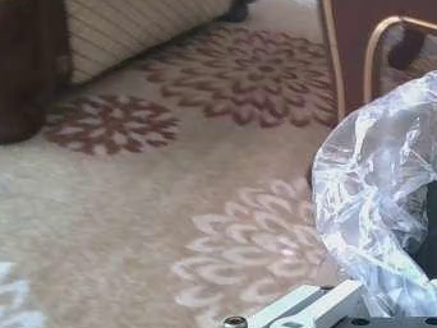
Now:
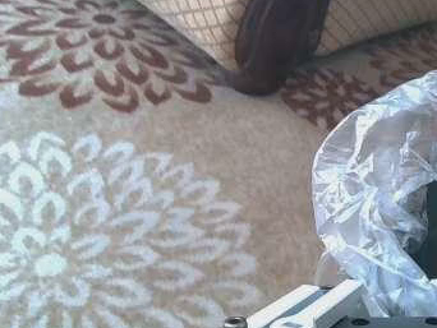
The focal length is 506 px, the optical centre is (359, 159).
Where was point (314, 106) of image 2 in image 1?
[89, 136]
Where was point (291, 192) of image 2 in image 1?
[75, 229]
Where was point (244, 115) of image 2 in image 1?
[0, 166]
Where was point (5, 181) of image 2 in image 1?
out of view
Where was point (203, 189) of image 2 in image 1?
out of view
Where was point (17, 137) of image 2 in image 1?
out of view
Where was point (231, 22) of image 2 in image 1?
out of view
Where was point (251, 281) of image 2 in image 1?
out of view
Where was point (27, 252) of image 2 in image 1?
out of view
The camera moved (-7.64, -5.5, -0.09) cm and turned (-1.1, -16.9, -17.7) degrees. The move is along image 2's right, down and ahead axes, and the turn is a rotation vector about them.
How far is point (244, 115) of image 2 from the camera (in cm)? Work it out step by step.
In image 1: (0, 166)
Lens distortion: too large to triangulate
Estimated depth ≈ 83.5 cm
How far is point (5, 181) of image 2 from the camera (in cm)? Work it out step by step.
In image 1: out of view, so can't triangulate
Estimated depth ≈ 59.6 cm
